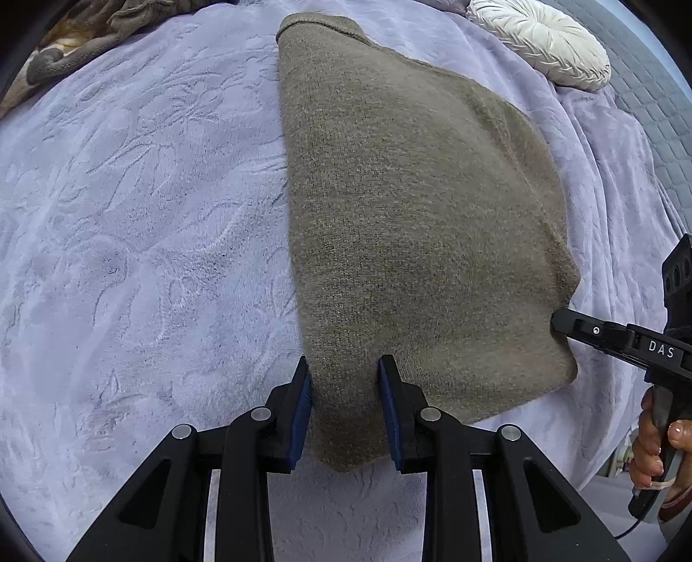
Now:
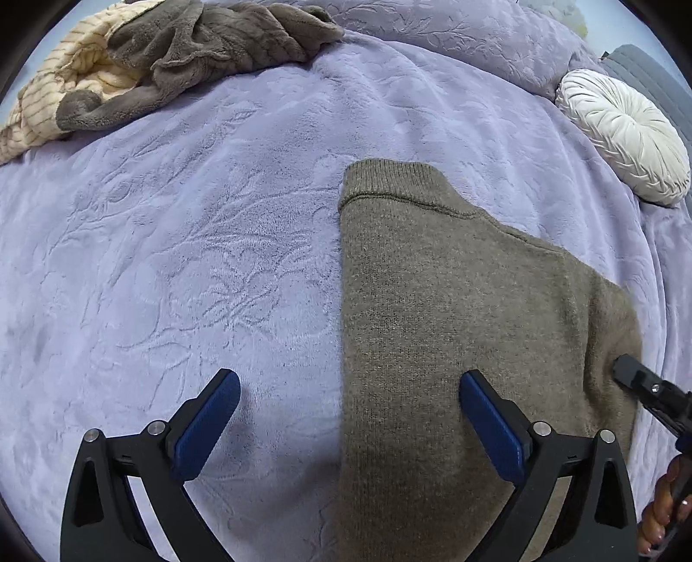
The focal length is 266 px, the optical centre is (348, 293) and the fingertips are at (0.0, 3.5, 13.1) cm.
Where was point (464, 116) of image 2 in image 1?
[366, 16]
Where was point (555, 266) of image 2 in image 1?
[462, 82]
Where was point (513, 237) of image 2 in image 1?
[418, 64]
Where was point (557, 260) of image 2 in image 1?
[463, 80]
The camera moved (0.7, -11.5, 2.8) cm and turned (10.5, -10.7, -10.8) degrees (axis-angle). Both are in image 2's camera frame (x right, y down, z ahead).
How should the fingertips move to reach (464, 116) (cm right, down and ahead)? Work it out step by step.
Match in image 1: (366, 16)
Lens distortion: too large to triangulate
Depth ≈ 21.6 cm
Right of the camera ≈ 12.4 cm
Down from the camera ≈ -18.9 cm
Offset = (right, down, depth) - fingertips = (12.4, -18.9, 21.6) - (0.0, 3.5, 13.1) = (12.4, -22.4, 8.5) cm
Between the fingers? no
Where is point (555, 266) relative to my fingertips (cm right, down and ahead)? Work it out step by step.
Match in image 1: (462, 82)
Lens distortion: too large to triangulate
Depth ≈ 14.3 cm
Right of the camera ≈ 14.5 cm
Down from the camera ≈ -1.9 cm
Offset = (right, down, depth) - fingertips = (14.5, -1.9, 14.3) - (0.0, 3.5, 13.1) = (14.5, -5.4, 1.2) cm
Between the fingers? no
